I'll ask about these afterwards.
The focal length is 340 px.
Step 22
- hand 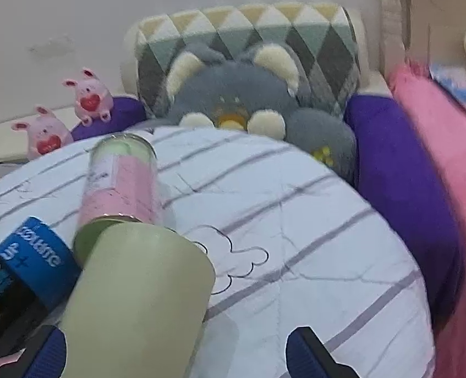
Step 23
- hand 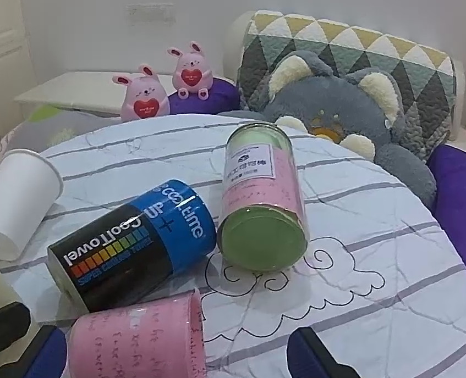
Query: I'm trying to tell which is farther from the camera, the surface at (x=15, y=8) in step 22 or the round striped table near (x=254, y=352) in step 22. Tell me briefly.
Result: The surface at (x=15, y=8) in step 22 lies farther out.
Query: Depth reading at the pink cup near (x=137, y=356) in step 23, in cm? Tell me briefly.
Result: Roughly 14.1 centimeters from the viewpoint.
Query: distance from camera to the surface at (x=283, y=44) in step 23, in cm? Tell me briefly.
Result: The surface at (x=283, y=44) in step 23 sits about 95.5 centimeters away.
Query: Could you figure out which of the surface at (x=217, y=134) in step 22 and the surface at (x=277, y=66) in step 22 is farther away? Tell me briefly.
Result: The surface at (x=277, y=66) in step 22.
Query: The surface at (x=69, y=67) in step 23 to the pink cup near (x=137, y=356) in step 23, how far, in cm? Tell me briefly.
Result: Close to 185.5 centimeters.
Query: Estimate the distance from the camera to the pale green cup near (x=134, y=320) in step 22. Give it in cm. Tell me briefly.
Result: That's 14.3 centimeters.
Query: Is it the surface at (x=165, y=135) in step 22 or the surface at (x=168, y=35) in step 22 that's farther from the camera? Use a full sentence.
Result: The surface at (x=168, y=35) in step 22 is the more distant one.
